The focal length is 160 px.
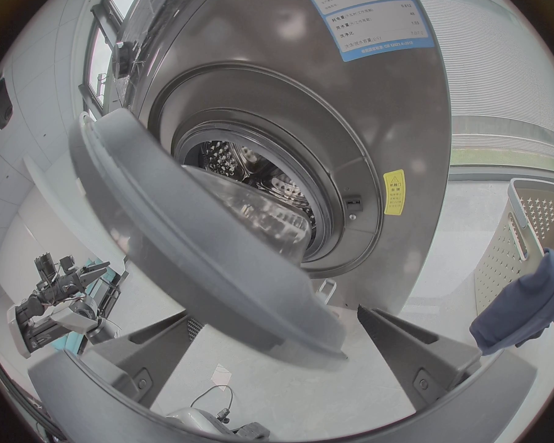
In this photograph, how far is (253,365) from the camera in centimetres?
46.6

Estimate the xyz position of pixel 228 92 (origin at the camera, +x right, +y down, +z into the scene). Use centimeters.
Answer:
(-4.8, -13.0, 13.1)

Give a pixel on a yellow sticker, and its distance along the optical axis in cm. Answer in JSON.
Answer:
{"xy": [393, 191], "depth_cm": 13.3}

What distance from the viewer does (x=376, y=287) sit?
28.6 cm

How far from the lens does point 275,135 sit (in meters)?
0.157

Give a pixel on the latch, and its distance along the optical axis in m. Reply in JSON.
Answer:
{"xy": [352, 205], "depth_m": 0.177}

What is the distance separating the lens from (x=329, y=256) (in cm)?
28.3

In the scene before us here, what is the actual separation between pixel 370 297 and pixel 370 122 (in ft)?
1.264

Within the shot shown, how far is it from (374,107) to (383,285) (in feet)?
1.022

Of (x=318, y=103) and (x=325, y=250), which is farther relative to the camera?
(x=325, y=250)

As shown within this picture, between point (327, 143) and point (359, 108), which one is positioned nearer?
point (359, 108)

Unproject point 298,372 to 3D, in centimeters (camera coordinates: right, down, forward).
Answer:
(6.9, 49.5, 39.2)

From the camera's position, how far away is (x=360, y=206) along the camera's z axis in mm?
171

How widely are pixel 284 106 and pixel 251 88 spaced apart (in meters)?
0.036

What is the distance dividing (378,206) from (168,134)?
0.322m

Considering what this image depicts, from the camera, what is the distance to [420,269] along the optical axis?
0.192 metres

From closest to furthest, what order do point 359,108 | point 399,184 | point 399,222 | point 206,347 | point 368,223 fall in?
point 359,108, point 399,184, point 399,222, point 368,223, point 206,347

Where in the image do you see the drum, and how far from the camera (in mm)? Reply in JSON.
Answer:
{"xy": [248, 169], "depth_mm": 618}

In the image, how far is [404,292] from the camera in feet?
0.847

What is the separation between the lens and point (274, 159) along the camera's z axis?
0.177 m
